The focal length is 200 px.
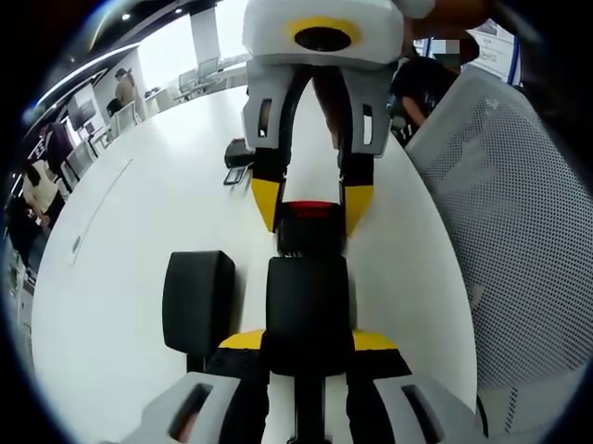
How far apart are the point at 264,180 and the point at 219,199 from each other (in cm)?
9.0

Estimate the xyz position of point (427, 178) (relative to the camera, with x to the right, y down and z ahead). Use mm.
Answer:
(175, -83, 236)

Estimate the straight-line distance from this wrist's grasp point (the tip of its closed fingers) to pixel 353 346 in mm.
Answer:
37

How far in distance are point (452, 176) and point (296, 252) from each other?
0.218 meters

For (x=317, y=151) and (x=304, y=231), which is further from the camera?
(x=317, y=151)

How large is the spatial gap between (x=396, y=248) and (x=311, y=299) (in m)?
0.098

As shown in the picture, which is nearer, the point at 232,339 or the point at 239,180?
the point at 232,339

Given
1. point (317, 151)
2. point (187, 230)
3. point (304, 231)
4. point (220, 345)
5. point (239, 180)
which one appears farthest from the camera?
point (317, 151)

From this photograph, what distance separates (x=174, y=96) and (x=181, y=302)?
344.3 cm

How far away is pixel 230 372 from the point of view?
60 mm

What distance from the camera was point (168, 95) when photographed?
189.8 centimetres

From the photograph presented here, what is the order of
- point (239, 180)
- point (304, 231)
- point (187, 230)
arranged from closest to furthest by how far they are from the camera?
point (304, 231), point (187, 230), point (239, 180)

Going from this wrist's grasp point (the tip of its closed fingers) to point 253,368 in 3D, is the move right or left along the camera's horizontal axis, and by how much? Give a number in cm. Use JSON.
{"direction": "left", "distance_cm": 2.5}

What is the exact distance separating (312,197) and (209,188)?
4.89 inches

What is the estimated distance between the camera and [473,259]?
15.7cm

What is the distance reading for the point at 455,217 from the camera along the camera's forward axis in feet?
0.617

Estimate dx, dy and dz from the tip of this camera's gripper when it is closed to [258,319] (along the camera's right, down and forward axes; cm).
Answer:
(-3.8, 0.3, 1.8)

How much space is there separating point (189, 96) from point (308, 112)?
9.786 ft

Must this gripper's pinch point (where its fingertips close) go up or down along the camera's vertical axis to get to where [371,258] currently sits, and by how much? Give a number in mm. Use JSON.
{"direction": "up", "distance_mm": 40}

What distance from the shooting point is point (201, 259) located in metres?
0.128

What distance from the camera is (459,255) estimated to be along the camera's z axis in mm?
176

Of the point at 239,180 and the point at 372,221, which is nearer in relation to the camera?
the point at 372,221

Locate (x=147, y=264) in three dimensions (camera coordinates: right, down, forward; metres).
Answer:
(-0.167, 0.029, 0.157)

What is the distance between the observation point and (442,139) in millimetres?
199

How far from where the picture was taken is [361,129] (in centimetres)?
11.5

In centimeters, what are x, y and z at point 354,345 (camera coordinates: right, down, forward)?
(2.4, 5.4, 8.4)

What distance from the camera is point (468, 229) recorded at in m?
0.168
